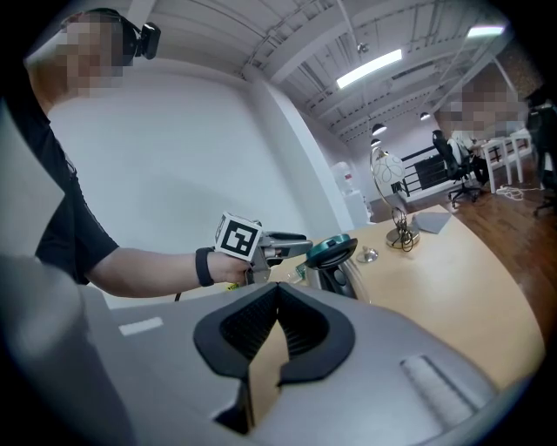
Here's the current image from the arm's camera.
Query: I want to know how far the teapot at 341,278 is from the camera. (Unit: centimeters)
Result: 20.1 centimeters
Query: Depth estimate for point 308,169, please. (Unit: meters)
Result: 1.162 meters
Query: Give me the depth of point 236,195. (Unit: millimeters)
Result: 785 millimeters
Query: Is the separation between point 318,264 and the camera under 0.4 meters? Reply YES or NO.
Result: YES
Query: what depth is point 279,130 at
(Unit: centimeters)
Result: 116.1 centimeters
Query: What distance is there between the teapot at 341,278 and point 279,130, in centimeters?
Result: 139.1 centimeters
